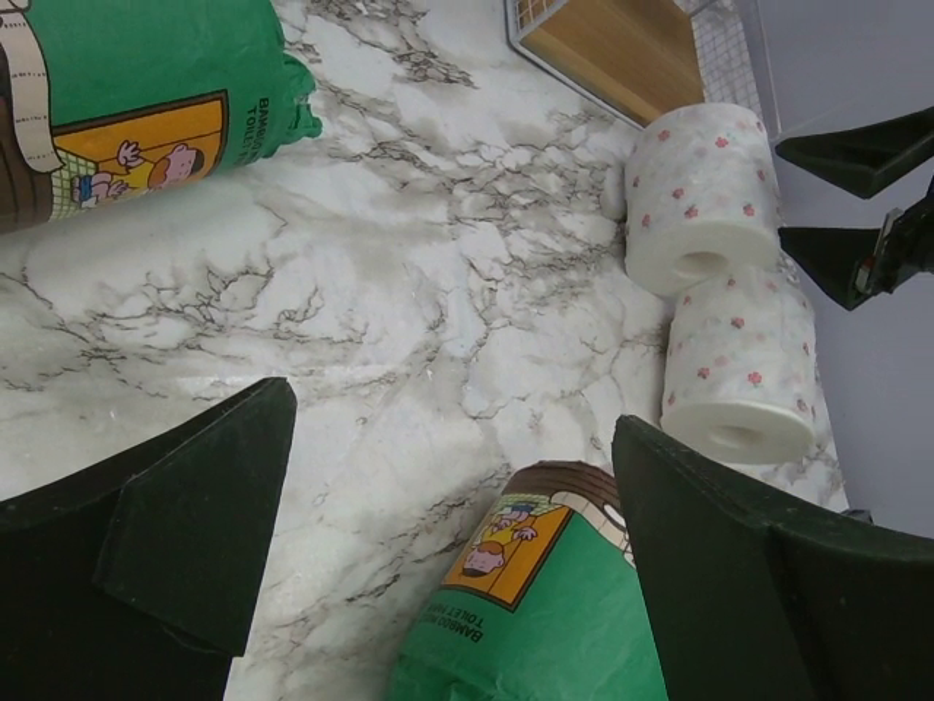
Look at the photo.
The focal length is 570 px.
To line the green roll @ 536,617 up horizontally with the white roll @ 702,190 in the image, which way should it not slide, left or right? left
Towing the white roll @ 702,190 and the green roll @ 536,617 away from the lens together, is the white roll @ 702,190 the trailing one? no
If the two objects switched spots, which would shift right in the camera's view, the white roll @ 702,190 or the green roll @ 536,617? the green roll
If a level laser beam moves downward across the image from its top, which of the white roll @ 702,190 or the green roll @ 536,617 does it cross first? the white roll
